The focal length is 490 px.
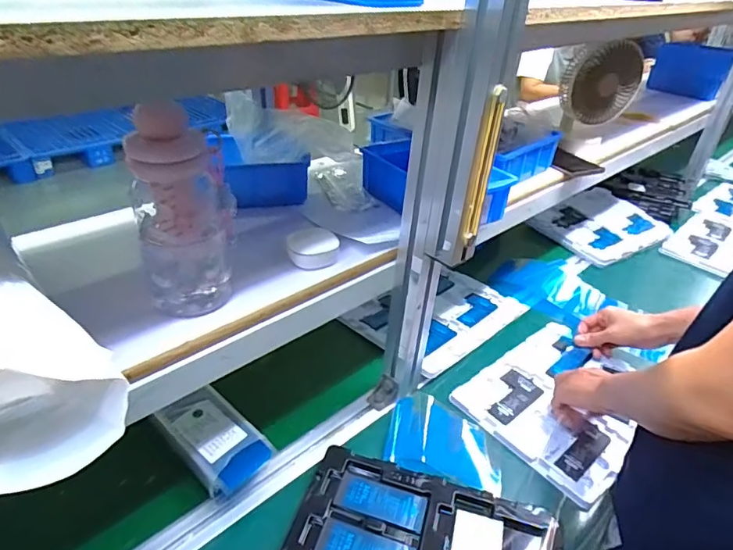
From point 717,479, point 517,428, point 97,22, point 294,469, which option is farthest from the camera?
point 517,428

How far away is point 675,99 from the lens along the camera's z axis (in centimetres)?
147.4

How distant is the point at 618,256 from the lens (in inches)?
43.27

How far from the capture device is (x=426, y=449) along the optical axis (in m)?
0.608

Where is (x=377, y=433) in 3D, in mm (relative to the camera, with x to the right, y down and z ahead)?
(14, 208, 639)

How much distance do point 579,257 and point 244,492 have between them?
85.1 cm

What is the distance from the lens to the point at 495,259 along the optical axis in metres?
1.180

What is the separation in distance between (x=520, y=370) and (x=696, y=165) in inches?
43.16

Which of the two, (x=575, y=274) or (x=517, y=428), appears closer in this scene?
(x=517, y=428)

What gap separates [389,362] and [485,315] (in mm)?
276

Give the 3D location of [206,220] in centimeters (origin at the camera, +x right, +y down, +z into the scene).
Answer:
(-14.8, -5.0, 45.4)

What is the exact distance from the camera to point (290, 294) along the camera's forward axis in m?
0.526

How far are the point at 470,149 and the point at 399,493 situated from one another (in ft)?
1.270

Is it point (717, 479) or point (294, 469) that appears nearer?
point (717, 479)

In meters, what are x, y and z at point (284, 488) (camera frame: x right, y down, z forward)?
(-0.097, 0.253, 0.579)

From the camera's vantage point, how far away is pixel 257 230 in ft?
1.945

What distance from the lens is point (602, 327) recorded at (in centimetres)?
79.2

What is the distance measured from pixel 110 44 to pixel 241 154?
47.0 centimetres

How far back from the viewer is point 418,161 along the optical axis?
523 mm

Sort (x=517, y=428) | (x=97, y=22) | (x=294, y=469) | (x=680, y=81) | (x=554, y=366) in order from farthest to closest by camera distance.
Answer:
(x=680, y=81) → (x=554, y=366) → (x=517, y=428) → (x=294, y=469) → (x=97, y=22)

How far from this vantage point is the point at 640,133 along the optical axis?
1132mm

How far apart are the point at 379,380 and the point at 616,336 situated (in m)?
0.382

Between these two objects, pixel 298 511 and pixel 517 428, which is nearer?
pixel 298 511
